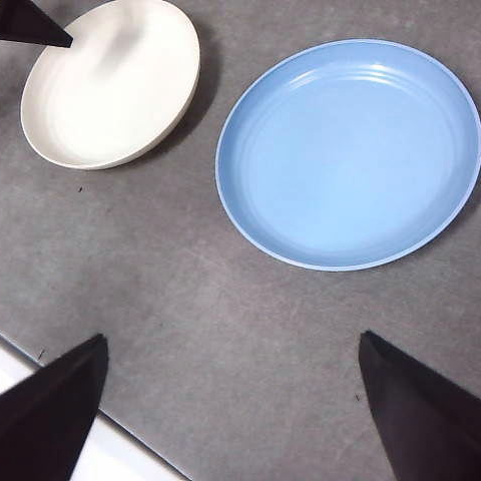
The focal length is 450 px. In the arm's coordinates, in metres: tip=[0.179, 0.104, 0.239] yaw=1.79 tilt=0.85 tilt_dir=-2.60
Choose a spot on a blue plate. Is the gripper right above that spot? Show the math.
Blue plate: pixel (349, 150)
Where the gripper would land: (341, 406)
Error right in the image ≈ 0.026 m
Error up in the image ≈ 0.195 m
Image right, in the arm's axes = (cos(yaw), sin(yaw)) = (cos(1.79), sin(1.79)) = (-0.217, 0.976)
Image up, in the arm's axes = (-sin(yaw), cos(yaw)) = (-0.976, -0.217)
Move = error right × image right + error up × image up = 0.026 × (-0.217, 0.976) + 0.195 × (-0.976, -0.217) = (-0.196, -0.017) m
Target = tip + move = (0.179, 0.104) + (-0.196, -0.017) = (-0.017, 0.087) m
Distance to move = √((-0.196)² + (-0.017)²) = 0.197 m
Lined up (within 0.02 m)? 0.197 ≥ 0.02, so no
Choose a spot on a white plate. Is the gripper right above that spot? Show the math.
White plate: pixel (103, 97)
Where the gripper would land: (341, 406)
Error right in the image ≈ -0.211 m
Error up in the image ≈ 0.303 m
Image right, in the arm's axes = (cos(yaw), sin(yaw)) = (cos(1.79), sin(1.79)) = (-0.217, 0.976)
Image up, in the arm's axes = (-sin(yaw), cos(yaw)) = (-0.976, -0.217)
Move = error right × image right + error up × image up = -0.211 × (-0.217, 0.976) + 0.303 × (-0.976, -0.217) = (-0.250, -0.272) m
Target = tip + move = (0.179, 0.104) + (-0.250, -0.272) = (-0.071, -0.168) m
Distance to move = √((-0.250)² + (-0.272)²) = 0.369 m
Lined up (within 0.02 m)? 0.369 ≥ 0.02, so no
